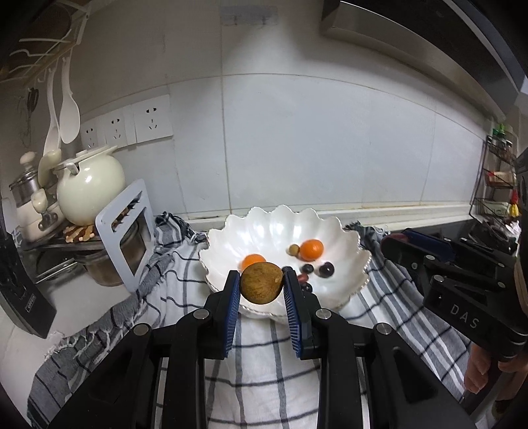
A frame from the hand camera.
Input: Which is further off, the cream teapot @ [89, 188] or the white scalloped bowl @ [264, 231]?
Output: the white scalloped bowl
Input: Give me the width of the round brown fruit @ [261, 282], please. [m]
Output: 0.025m
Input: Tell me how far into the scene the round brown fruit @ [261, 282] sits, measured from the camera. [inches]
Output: 4.3in
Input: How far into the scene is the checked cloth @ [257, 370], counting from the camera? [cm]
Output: 21.2cm
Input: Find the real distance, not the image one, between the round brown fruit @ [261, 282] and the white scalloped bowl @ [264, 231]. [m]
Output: 0.325m
